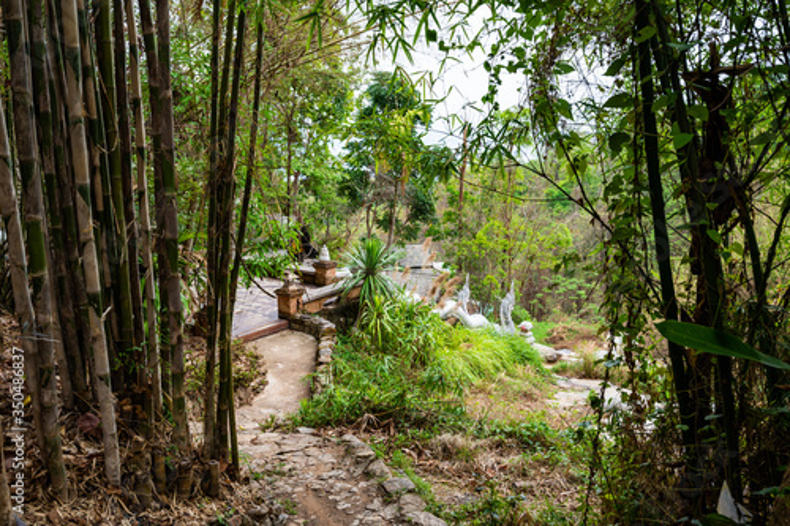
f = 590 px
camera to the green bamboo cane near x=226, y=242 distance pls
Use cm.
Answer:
362
